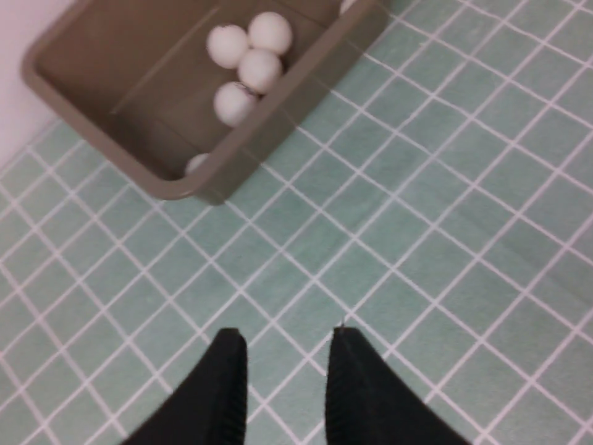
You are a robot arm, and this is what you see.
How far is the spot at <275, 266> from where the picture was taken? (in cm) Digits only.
44.9
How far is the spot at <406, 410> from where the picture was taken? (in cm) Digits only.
8.3
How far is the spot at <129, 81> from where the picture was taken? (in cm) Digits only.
54.1
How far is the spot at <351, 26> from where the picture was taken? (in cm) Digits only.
42.2
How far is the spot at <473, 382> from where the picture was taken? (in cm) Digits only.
38.6
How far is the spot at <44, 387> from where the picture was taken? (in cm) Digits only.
44.2
